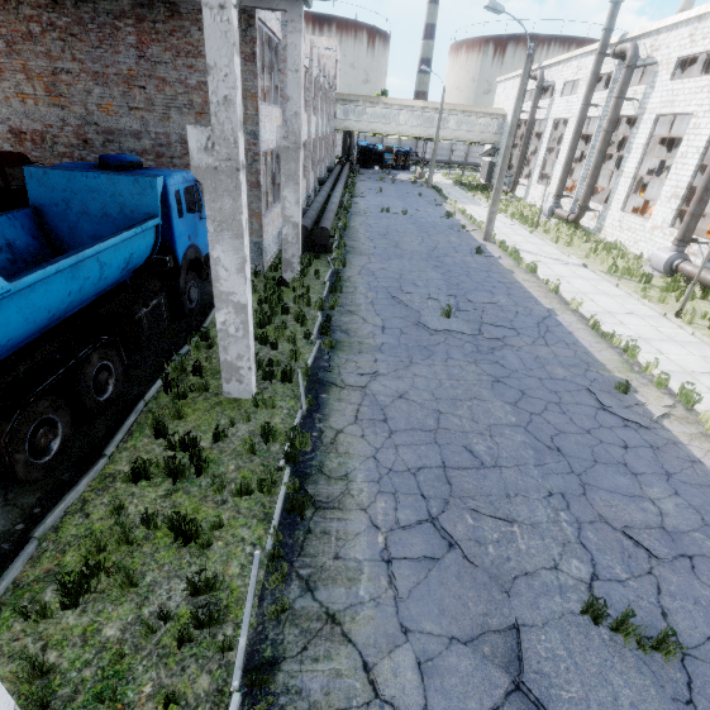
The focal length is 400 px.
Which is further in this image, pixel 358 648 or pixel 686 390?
pixel 686 390

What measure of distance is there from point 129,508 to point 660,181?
5793 centimetres

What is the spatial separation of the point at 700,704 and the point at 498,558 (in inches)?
90.9

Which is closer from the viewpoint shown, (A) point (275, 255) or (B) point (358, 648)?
(B) point (358, 648)

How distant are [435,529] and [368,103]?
49182mm

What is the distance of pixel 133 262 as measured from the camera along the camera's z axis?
8.49 m

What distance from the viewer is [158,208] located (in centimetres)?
886

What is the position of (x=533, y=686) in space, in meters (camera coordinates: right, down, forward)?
(1.87, 3.46, 4.26)

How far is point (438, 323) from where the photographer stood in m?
12.2

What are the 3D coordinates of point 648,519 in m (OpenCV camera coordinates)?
(4.65, 2.60, 6.42)

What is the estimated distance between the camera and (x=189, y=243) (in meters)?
10.5

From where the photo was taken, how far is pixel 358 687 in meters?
4.23

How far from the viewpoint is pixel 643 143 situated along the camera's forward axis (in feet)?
74.7

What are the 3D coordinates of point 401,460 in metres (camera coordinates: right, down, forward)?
(0.83, 1.85, 7.15)

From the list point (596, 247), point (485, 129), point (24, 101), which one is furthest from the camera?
point (485, 129)

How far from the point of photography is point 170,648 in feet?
14.5

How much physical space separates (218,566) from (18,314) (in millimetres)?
4304

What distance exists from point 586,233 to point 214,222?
2607 centimetres

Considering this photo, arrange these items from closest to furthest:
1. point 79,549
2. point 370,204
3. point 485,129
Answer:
point 79,549 < point 370,204 < point 485,129

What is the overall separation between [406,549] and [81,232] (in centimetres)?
936

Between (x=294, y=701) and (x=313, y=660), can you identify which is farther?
(x=313, y=660)

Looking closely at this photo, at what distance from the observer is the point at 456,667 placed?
442 cm

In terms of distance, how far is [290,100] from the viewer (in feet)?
38.3
